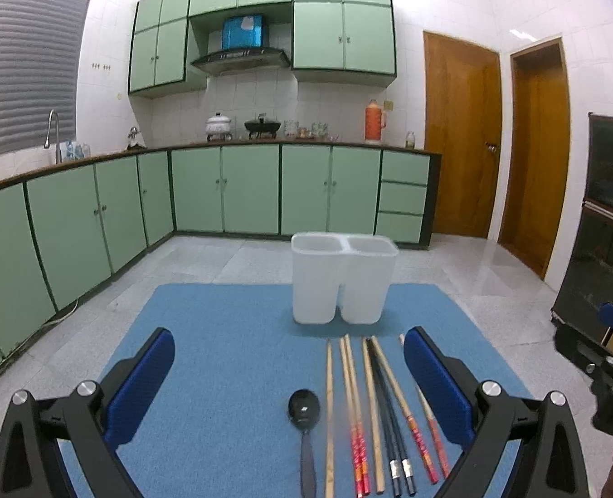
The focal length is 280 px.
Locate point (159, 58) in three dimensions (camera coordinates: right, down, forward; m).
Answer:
(-1.253, -1.684, 1.763)

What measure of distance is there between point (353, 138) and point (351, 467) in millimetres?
2508

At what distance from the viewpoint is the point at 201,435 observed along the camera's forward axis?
22.1 centimetres

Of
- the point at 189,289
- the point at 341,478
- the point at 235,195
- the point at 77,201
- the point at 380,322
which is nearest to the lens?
the point at 341,478

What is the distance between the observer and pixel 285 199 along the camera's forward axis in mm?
2077

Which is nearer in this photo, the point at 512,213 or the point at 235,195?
the point at 235,195

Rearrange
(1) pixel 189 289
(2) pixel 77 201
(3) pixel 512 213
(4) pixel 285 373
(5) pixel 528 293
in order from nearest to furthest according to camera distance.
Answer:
1. (4) pixel 285 373
2. (1) pixel 189 289
3. (2) pixel 77 201
4. (5) pixel 528 293
5. (3) pixel 512 213

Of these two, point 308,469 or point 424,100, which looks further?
point 424,100

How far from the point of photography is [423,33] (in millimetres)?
1892

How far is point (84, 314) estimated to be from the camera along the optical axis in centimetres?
109.0

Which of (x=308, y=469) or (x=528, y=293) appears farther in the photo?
(x=528, y=293)

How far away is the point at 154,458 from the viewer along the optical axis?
18.1 cm

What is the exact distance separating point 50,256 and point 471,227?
341.9 cm

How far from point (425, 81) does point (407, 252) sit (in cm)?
162.6

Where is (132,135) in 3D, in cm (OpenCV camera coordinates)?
(-152.5, -102.4, 197.3)

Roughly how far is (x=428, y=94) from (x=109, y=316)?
297.0cm

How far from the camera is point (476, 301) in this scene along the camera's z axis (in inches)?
55.60

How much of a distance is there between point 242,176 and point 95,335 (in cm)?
151.0

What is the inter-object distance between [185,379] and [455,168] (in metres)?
2.800

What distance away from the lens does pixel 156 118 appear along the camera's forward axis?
2380 mm

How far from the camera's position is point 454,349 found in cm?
35.3

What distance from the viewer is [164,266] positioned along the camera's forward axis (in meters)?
1.709

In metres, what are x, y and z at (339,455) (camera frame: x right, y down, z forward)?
(0.035, 0.196, 0.212)
